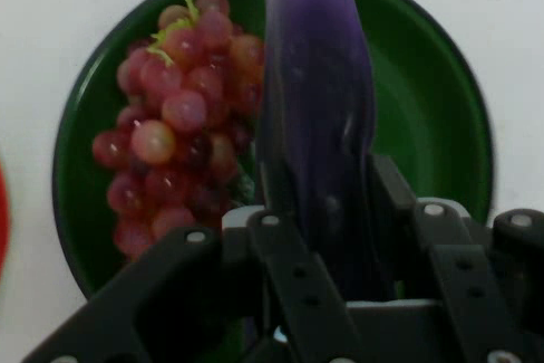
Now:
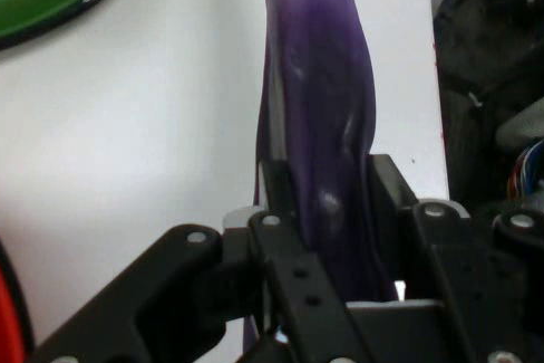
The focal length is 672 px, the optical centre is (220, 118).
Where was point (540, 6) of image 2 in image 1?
out of view
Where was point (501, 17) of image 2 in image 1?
out of view
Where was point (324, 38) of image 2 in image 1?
moved
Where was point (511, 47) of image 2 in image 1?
out of view
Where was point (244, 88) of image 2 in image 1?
out of view
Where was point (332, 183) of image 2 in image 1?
moved
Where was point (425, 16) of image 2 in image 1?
out of view
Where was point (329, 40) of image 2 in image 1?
moved
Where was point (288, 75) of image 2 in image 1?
moved
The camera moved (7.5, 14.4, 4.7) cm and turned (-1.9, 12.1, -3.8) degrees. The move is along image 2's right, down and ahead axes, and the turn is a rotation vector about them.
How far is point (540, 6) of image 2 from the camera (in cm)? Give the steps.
Same point in image 1: out of view, so can't triangulate
Estimated depth ~ 70.3 cm
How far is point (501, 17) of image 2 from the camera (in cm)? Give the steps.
Same point in image 1: out of view, so can't triangulate
Estimated depth ~ 73.6 cm
